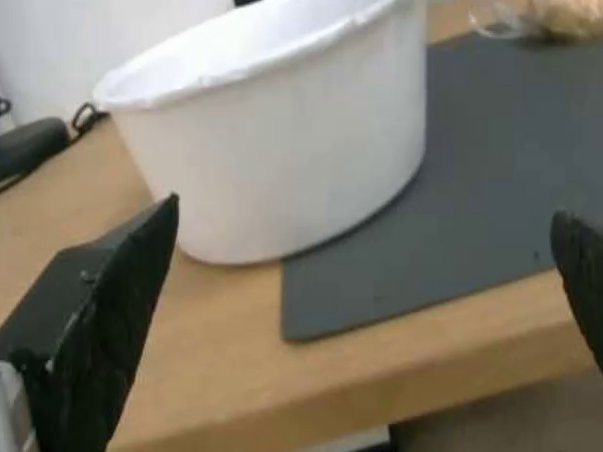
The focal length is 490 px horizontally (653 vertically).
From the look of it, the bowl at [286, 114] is 9.7 inches from the camera.
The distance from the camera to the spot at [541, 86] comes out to 15.0 inches.
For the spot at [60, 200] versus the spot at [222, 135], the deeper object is the spot at [60, 200].
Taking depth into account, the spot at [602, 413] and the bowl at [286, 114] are 43.5 inches apart.
